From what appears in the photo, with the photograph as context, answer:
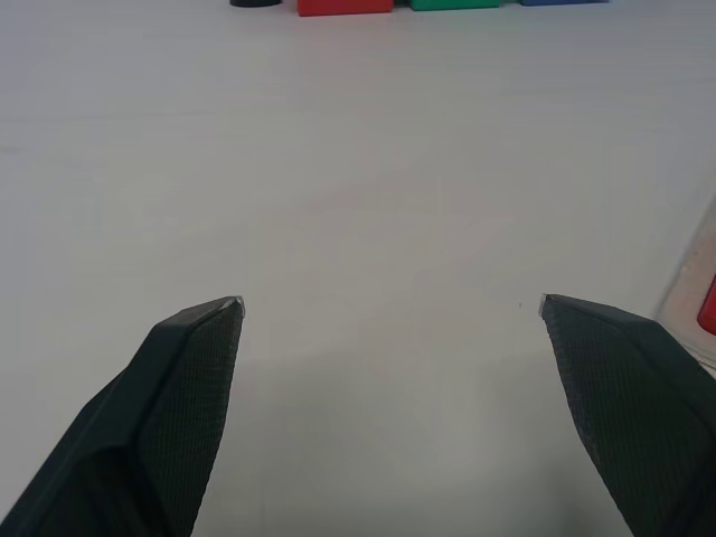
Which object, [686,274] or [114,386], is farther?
[686,274]

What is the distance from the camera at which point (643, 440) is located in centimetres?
6.8

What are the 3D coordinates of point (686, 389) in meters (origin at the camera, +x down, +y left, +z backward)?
(0.017, -0.046, -0.062)

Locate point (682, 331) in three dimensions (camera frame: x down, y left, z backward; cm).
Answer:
(1.9, -10.4, -14.0)

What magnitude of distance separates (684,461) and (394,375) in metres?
0.074

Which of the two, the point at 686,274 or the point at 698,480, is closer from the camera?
the point at 698,480

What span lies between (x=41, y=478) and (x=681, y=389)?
0.088 meters

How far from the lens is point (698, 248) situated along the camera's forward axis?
0.170 metres

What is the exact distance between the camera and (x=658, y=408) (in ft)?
0.214

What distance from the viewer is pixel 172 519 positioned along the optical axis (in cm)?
6.5

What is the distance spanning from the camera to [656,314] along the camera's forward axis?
0.492 ft

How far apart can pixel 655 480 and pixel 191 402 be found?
0.072 metres

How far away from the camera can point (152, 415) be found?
61 millimetres

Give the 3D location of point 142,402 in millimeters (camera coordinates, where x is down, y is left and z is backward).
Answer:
(18, 30, -61)

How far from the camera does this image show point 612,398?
7.6 centimetres

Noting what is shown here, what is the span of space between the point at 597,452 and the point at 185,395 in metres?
0.072

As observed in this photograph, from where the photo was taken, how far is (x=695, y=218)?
0.188 metres

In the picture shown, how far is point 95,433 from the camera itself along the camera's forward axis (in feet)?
0.191

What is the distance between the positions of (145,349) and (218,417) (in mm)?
21
